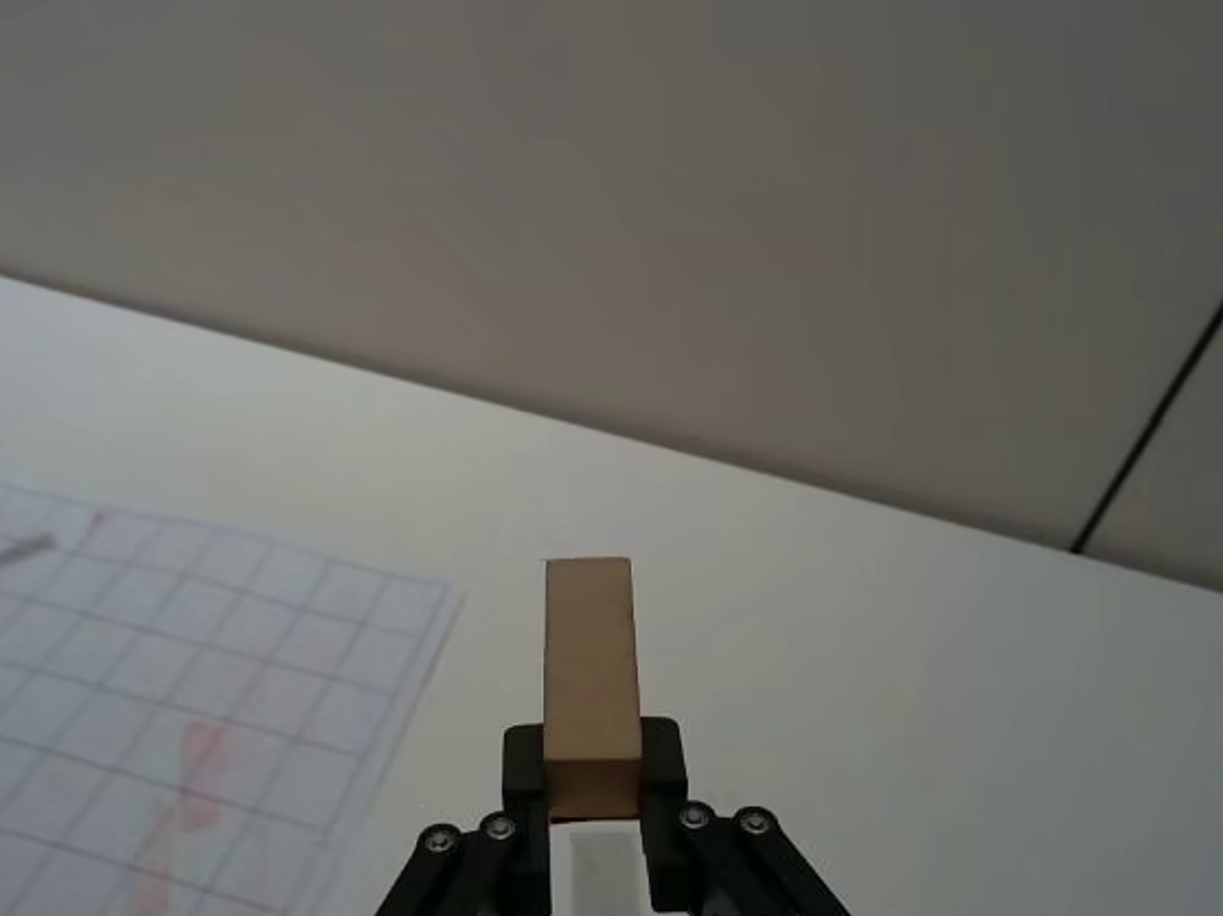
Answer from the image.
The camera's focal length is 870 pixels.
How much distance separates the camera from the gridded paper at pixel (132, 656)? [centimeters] 31.8 cm
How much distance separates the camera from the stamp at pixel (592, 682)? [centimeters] 16.2 cm
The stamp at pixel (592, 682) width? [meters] 0.018 m
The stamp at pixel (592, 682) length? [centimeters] 5.0 cm
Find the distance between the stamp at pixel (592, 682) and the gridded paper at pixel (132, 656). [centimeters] 22.9 cm
